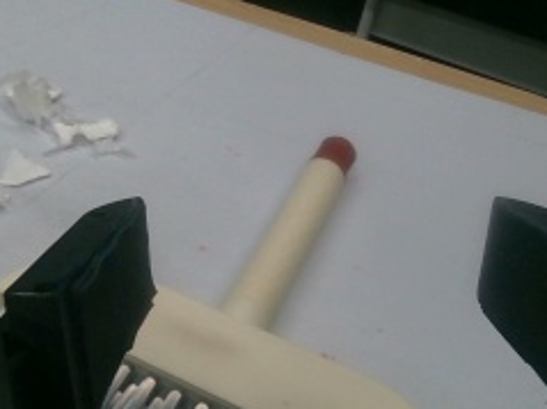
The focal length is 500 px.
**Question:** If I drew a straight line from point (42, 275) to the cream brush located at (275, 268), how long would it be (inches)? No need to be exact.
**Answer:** 6

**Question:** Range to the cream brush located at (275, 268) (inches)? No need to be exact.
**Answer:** 9

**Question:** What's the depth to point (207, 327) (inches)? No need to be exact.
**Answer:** 7

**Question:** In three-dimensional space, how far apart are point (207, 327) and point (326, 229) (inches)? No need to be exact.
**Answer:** 4

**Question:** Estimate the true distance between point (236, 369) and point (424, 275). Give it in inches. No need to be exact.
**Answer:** 5

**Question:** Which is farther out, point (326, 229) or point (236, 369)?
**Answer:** point (326, 229)

